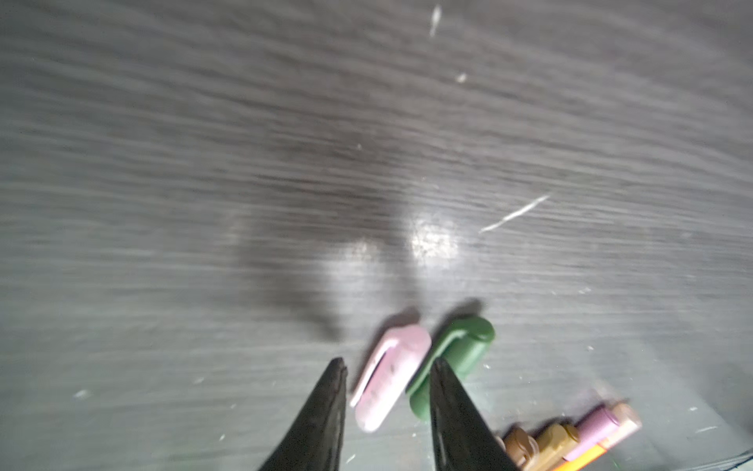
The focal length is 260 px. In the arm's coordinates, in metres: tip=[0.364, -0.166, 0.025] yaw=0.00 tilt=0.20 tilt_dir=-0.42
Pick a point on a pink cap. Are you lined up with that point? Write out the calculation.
Pink cap: pixel (401, 350)
Where the gripper would land: (379, 353)
Gap right in the picture ≈ 0.008 m
Gap up in the picture ≈ 0.005 m
Picture right, in the arm's axes = (cos(yaw), sin(yaw)) = (cos(0.00), sin(0.00)) = (1.000, 0.000)
Picture up, in the arm's axes = (-sin(yaw), cos(yaw)) = (0.000, 1.000)
Move = gap right · picture right + gap up · picture up = 0.008 · (1.000, 0.000) + 0.005 · (0.000, 1.000) = (0.008, 0.005) m
Target = tip + move = (0.364, -0.166) + (0.008, 0.005) = (0.372, -0.161) m
Distance to move = √(0.008² + 0.005²) = 0.009 m
Lined up (within 0.02 m)? 0.009 < 0.02, so yes
